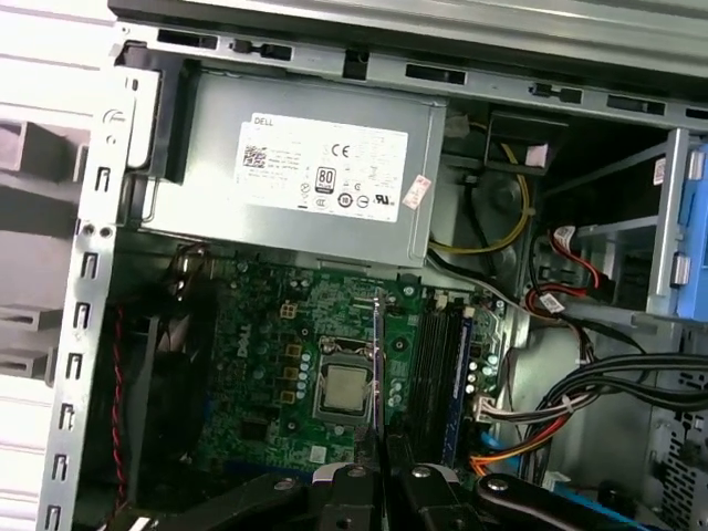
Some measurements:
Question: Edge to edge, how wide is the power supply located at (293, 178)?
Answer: 78 millimetres

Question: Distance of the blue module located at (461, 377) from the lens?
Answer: 327 millimetres

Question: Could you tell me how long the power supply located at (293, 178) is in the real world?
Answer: 114 millimetres

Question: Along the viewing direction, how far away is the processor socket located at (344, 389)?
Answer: 338 millimetres

